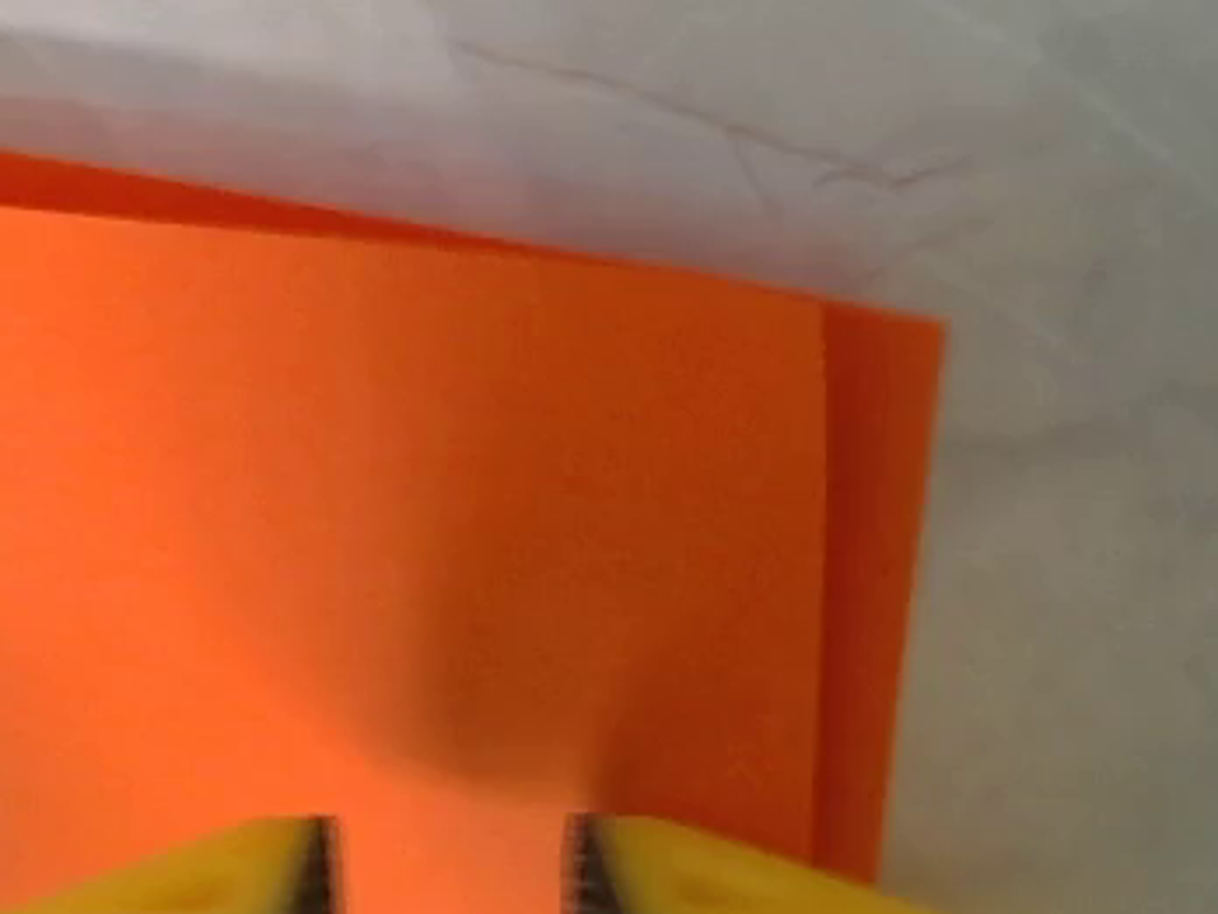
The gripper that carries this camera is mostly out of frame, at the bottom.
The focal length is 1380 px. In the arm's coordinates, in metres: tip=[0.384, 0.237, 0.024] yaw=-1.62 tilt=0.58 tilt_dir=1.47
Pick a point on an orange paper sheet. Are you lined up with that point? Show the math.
Orange paper sheet: pixel (428, 537)
Going straight down, the gripper lands at: (520, 808)
Error right in the image ≈ -0.007 m
Error up in the image ≈ 0.021 m
Image right, in the arm's axes = (cos(yaw), sin(yaw)) = (cos(-1.62), sin(-1.62)) = (-0.049, -0.999)
Image up, in the arm's axes = (-sin(yaw), cos(yaw)) = (0.999, -0.049)
Move = error right · image right + error up · image up = -0.007 · (-0.049, -0.999) + 0.021 · (0.999, -0.049) = (0.021, 0.006) m
New position = tip + move = (0.384, 0.237) + (0.021, 0.006) = (0.405, 0.243) m
Distance to move = √(0.021² + 0.006²) = 0.022 m
Lined up (within 0.02 m)? 0.022 ≥ 0.02, so no
